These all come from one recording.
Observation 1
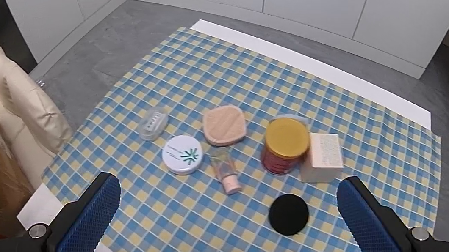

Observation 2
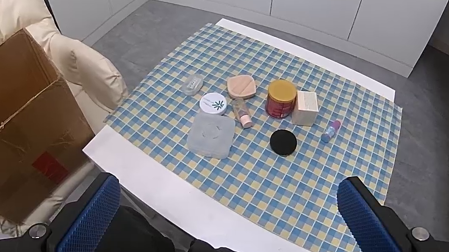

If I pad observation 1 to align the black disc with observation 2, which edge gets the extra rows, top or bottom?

bottom

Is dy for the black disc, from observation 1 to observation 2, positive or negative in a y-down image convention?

negative

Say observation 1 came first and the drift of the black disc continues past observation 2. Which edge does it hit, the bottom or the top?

the top

